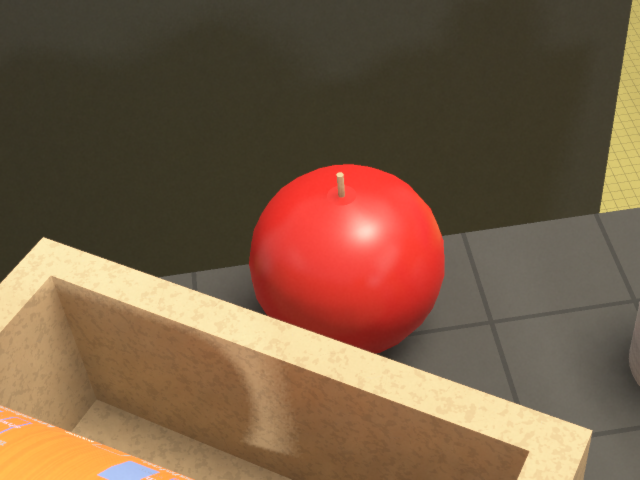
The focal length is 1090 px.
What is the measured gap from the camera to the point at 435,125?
2.728 ft

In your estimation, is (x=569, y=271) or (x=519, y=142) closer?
(x=569, y=271)

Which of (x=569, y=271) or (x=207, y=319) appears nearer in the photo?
(x=207, y=319)

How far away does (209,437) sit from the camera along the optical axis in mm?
401

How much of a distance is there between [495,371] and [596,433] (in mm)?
45

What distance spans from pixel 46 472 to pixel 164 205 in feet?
1.960

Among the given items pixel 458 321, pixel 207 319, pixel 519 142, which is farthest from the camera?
pixel 519 142

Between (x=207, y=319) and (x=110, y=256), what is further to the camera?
(x=110, y=256)

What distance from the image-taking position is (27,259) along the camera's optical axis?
38.0cm

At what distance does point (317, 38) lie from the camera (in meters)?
0.761

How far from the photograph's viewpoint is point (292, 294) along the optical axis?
1.292 ft

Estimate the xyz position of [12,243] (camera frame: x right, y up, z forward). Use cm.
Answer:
(-24.4, -0.3, 86.1)

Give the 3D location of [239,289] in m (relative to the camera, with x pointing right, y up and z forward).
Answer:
(-0.034, -0.021, 0.464)

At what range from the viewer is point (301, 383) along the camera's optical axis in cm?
34.4

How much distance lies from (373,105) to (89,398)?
44.1 cm

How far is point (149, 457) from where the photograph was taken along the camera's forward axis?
0.404 m

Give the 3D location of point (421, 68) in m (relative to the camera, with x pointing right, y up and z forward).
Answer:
(0.074, 0.125, 0.791)

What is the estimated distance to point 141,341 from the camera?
1.231 feet

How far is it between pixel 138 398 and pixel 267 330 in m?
0.083

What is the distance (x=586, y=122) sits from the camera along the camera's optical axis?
84.9cm

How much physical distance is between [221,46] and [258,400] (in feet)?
1.431

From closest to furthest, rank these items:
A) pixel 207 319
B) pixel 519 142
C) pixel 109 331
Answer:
pixel 207 319, pixel 109 331, pixel 519 142
